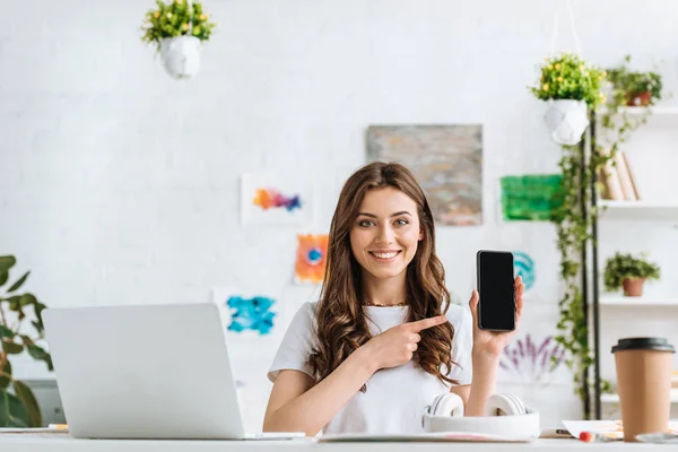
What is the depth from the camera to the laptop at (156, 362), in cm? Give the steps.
Edge pixels: (43, 311), (301, 436)
Physical span parallel to the image plane ≈ 37.4 cm
Span in the image = √((301 - 43)² + (436 - 311)²) = 287 px
Focal length ≈ 910 px
Distance = focal length × physical span / span in the image = 910 × 37.4 / 287 = 118.6 cm
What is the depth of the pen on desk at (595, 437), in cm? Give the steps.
Edge pixels: (578, 436), (617, 440)
Physical span parallel to the image plane ≈ 5.2 cm
Span in the image = √((617 - 578)² + (440 - 436)²) = 39 px
Distance = focal length × physical span / span in the image = 910 × 5.2 / 39 = 121.3 cm
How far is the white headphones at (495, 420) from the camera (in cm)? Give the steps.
Edge pixels: (424, 413), (540, 422)
Physical span parallel to the image plane ≈ 15.5 cm
Span in the image = √((540 - 424)² + (422 - 413)²) = 116 px
Distance = focal length × physical span / span in the image = 910 × 15.5 / 116 = 121.6 cm
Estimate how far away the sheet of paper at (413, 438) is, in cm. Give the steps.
Edge pixels: (321, 437), (535, 438)
Physical span parallel to the image plane ≈ 24.7 cm
Span in the image = √((535 - 321)² + (438 - 437)²) = 214 px
Distance = focal length × physical span / span in the image = 910 × 24.7 / 214 = 105.0 cm
